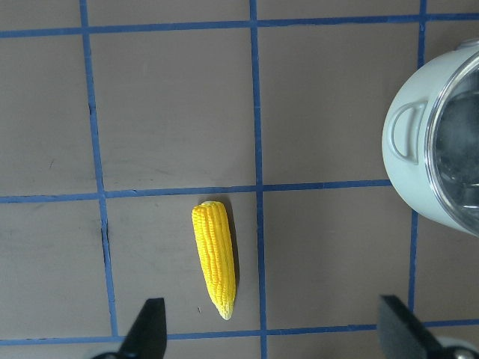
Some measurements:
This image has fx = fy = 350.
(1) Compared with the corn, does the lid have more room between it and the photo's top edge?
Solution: No
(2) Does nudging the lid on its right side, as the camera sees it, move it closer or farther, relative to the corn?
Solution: Closer
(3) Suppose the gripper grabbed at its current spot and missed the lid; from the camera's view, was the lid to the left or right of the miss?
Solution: Right
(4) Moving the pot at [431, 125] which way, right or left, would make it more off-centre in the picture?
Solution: Right
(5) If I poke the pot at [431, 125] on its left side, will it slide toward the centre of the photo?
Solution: No
